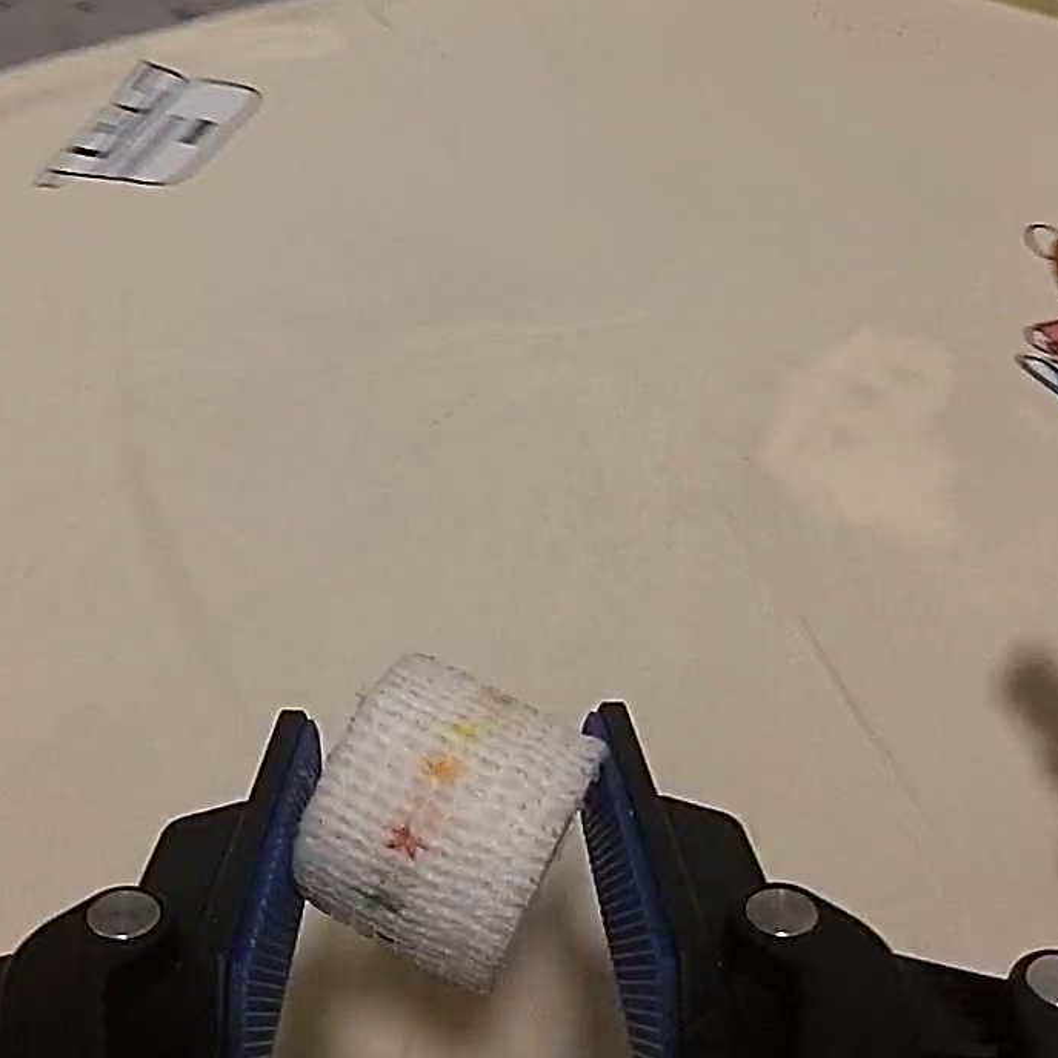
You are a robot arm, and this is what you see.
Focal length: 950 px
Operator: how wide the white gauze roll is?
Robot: 2.8 cm
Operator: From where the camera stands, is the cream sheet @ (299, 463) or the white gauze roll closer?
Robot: the white gauze roll
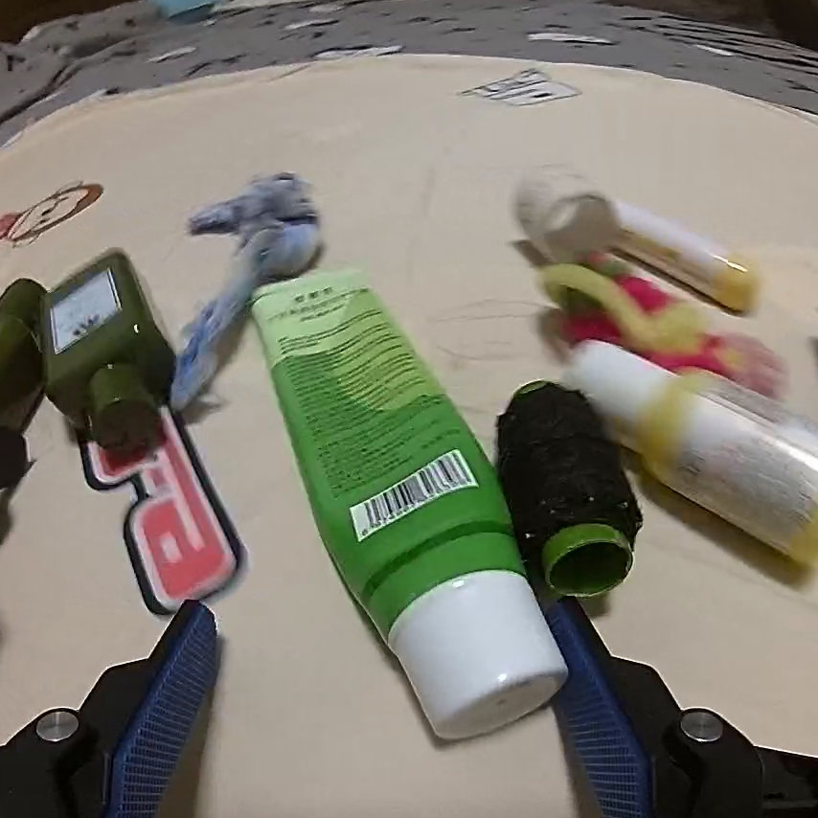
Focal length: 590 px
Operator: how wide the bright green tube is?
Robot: 4.1 cm
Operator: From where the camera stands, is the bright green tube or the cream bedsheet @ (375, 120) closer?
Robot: the bright green tube
